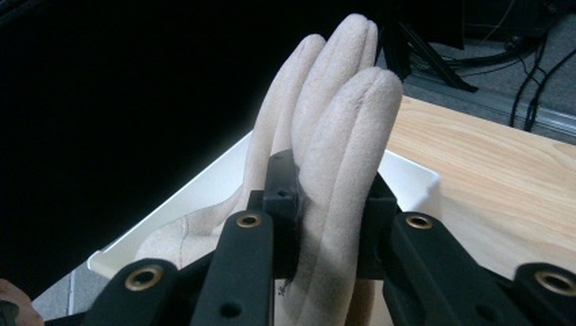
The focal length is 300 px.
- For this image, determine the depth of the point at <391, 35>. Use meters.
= 1.32
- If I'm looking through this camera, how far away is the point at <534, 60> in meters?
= 1.26
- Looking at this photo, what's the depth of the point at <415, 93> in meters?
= 1.42
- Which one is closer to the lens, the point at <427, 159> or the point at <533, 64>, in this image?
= point at <427, 159>
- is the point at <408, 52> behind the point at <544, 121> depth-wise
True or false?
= true
